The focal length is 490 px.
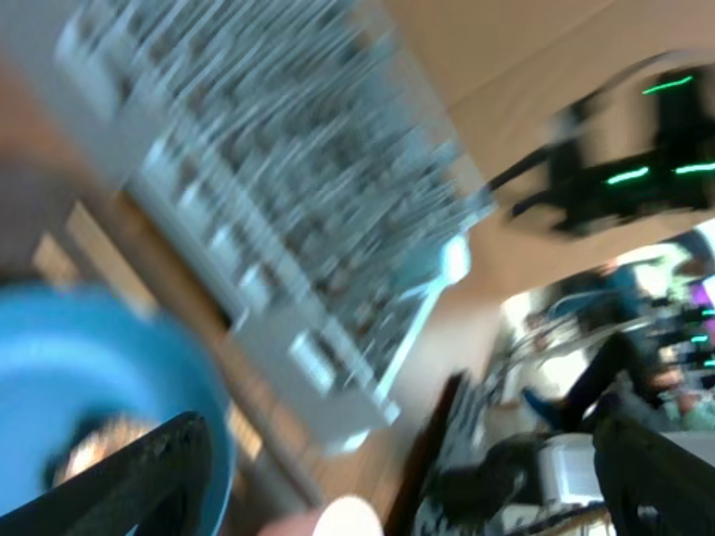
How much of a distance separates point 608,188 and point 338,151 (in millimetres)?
355

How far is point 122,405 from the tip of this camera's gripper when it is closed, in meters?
0.322

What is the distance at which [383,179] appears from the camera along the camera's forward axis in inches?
27.85

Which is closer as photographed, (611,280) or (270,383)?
(270,383)

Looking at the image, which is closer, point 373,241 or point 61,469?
point 61,469

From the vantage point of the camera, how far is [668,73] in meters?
0.418

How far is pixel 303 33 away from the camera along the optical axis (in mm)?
684

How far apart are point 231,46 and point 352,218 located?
0.795ft

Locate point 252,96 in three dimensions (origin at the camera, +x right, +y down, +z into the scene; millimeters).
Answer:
(-119, -198, 572)

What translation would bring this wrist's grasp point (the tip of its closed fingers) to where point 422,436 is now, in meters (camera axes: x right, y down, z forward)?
(0.074, 0.179, 0.509)

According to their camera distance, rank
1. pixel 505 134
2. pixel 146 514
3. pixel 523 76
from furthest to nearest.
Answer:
pixel 505 134
pixel 523 76
pixel 146 514

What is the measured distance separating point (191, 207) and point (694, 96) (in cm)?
44.5

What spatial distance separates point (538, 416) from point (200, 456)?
2.268 meters

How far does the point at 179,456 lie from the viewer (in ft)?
0.285

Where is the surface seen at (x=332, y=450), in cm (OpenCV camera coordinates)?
(-2.3, 17.6, 47.1)

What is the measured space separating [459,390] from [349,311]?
237 mm

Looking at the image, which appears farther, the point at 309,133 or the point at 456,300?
the point at 456,300

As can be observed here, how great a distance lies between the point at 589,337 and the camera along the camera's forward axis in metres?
2.689

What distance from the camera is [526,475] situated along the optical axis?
0.467 meters

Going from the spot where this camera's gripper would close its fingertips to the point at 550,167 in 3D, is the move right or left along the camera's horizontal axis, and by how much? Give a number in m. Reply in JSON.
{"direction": "right", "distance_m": 0.173}

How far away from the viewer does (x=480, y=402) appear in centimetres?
71.0

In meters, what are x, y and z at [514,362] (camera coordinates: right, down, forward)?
(0.908, 0.546, 2.711)

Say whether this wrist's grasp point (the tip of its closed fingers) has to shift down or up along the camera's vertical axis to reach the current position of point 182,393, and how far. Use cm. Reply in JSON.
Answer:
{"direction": "down", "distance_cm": 5.9}

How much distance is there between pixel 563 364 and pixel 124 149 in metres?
2.780

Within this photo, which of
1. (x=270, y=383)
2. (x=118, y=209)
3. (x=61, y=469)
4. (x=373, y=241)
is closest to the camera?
(x=61, y=469)

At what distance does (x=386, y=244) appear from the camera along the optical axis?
0.650 metres

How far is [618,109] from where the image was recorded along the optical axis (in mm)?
765
